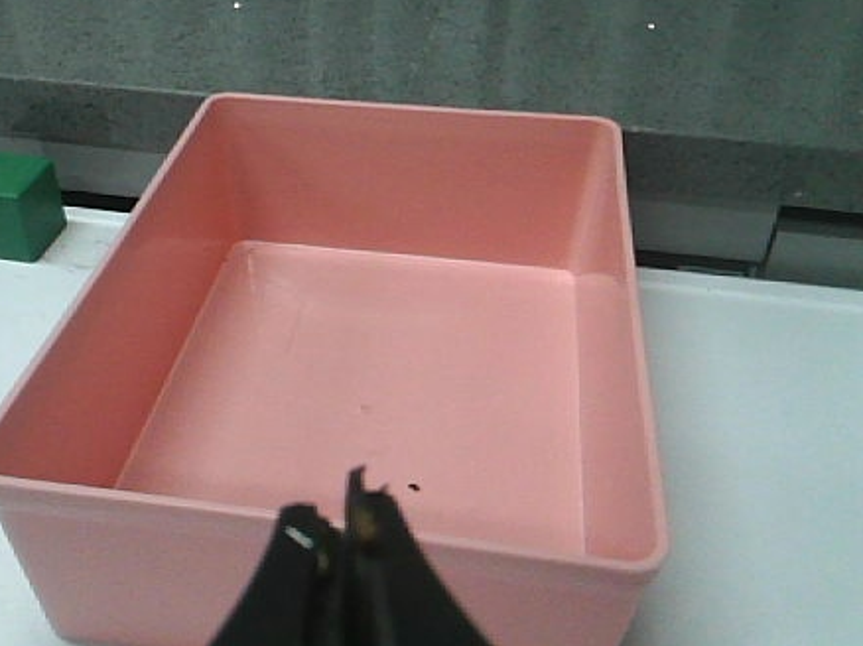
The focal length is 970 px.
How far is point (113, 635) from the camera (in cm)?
38.7
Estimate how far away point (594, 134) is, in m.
0.541
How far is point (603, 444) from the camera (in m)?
0.421
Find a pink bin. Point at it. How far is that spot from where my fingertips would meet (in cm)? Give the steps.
Where the fingertips would meet: pixel (347, 576), depth: about 11.7 cm
Pink bin: pixel (339, 284), depth: about 58.5 cm
Forward = object depth - fingertip depth = 58.5 - 11.7 = 46.8 cm
Right of the fingertips: about 0.7 cm
Down from the fingertips: about -4.7 cm
Distance = sqrt(forward^2 + right^2 + down^2) = sqrt(46.8^2 + 0.7^2 + (-4.7)^2) = 47.0 cm
